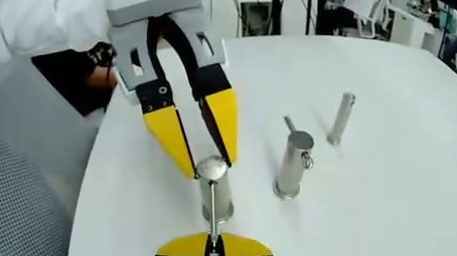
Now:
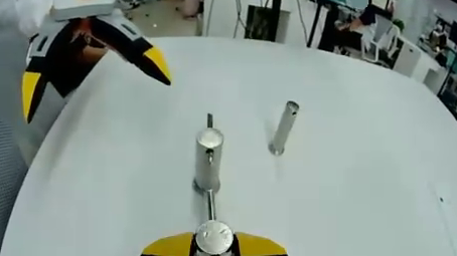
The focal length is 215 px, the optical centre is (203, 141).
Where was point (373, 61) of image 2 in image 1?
[371, 37]
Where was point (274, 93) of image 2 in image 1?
[310, 86]
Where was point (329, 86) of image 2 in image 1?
[353, 71]
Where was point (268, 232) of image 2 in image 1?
[351, 221]
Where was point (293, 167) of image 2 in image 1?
[353, 155]
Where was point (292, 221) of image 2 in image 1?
[367, 205]
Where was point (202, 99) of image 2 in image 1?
[247, 103]
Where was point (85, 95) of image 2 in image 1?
[116, 118]
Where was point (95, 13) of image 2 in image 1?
moved
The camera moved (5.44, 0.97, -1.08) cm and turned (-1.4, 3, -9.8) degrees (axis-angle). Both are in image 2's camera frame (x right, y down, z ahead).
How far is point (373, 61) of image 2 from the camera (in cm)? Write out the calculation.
In image 1: (371, 37)
Lens distortion: too large to triangulate
Depth by eye ~ 161.8 cm
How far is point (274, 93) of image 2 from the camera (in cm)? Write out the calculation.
In image 1: (310, 86)
Lens distortion: too large to triangulate
Depth by eye ~ 31.5 cm
